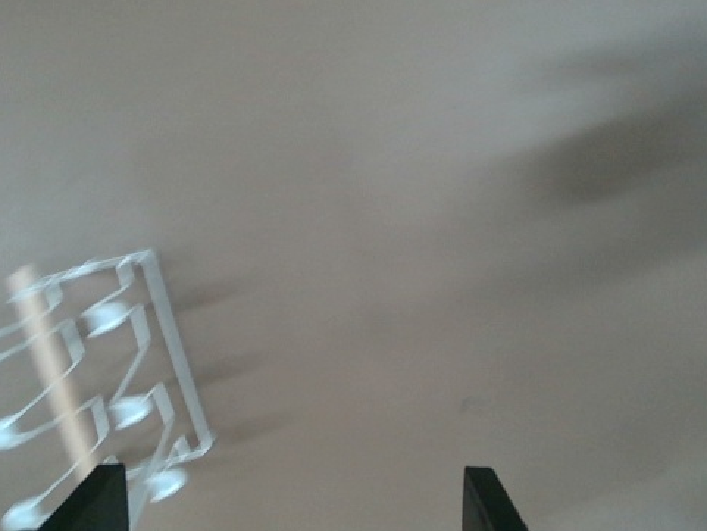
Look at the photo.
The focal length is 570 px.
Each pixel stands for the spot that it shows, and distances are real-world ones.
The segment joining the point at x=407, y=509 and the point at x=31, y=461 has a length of 42.8 centimetres.
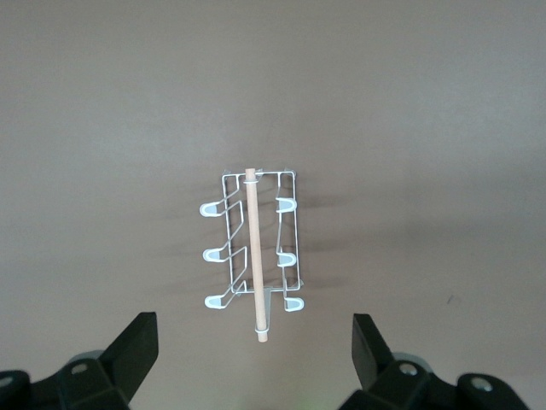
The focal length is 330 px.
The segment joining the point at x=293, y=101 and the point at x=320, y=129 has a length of 6.9 centimetres.
